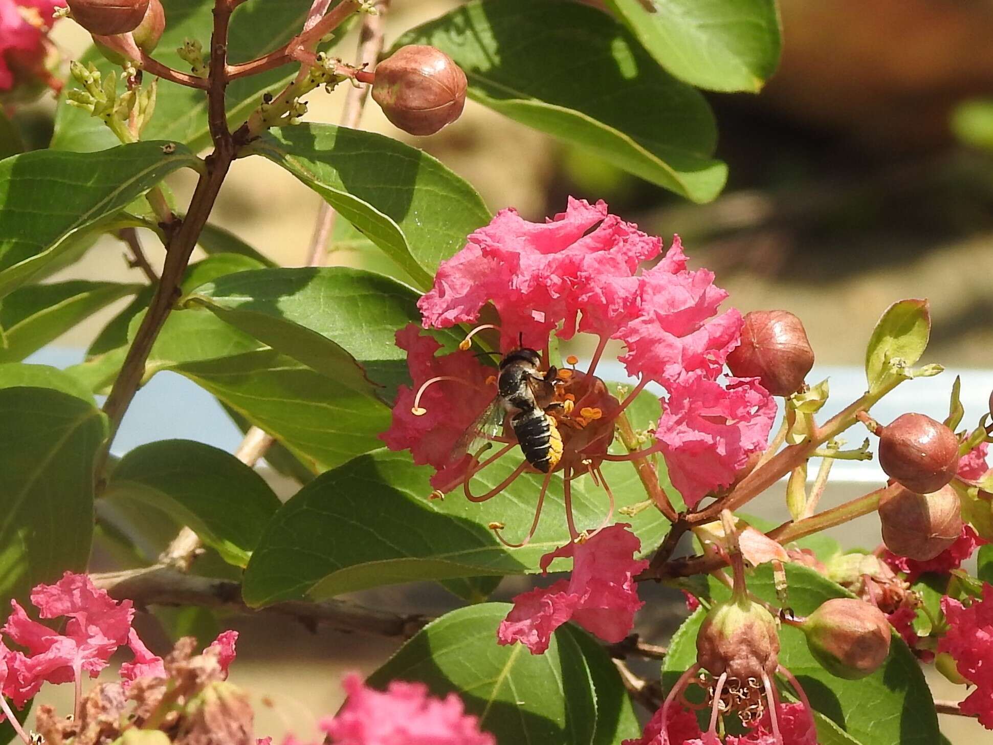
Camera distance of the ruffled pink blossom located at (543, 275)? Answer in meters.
0.169 m.
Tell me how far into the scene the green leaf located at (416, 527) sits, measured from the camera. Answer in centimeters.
18.5 cm.
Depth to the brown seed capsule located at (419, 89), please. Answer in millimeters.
172 mm.
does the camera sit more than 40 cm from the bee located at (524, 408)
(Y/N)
N.
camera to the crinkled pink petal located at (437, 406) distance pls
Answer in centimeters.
18.0 cm.
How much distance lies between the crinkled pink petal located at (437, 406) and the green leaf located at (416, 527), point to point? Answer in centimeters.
1.4 cm.
